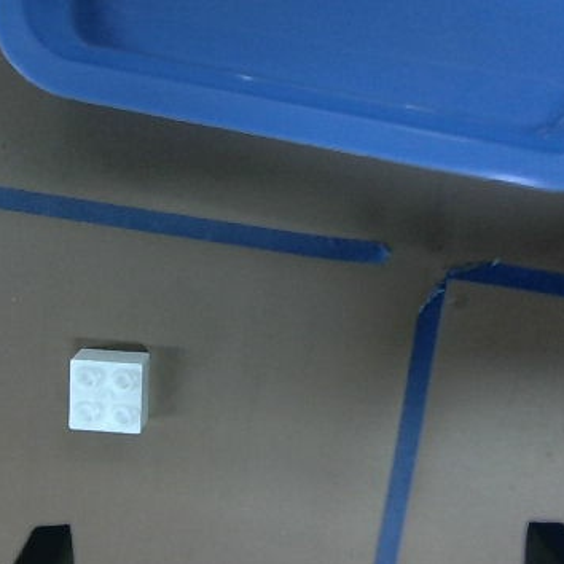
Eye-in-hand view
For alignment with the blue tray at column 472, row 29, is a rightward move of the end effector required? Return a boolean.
True
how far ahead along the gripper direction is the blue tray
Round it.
17 cm.
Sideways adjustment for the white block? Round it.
Left 7 cm.
